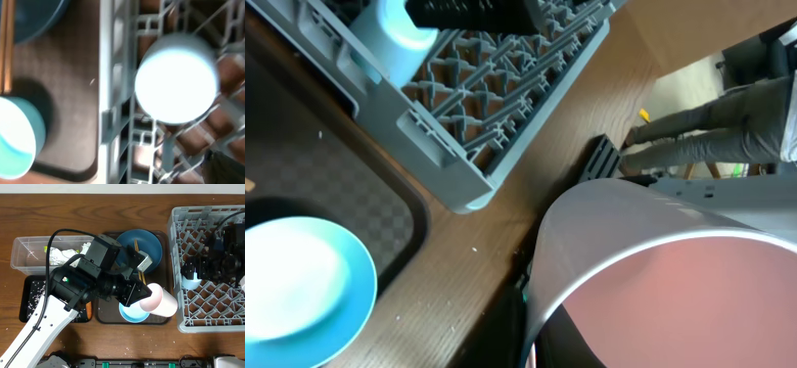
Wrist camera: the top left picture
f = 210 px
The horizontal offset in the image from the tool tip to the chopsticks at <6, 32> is 10.9 centimeters left.
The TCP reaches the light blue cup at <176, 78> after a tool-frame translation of 5.6 centimeters right, 1.9 centimeters up and 6.4 centimeters forward.
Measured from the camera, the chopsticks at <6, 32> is 26.2 centimeters away.
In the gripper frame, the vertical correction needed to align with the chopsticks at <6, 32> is 2.7 centimeters up.
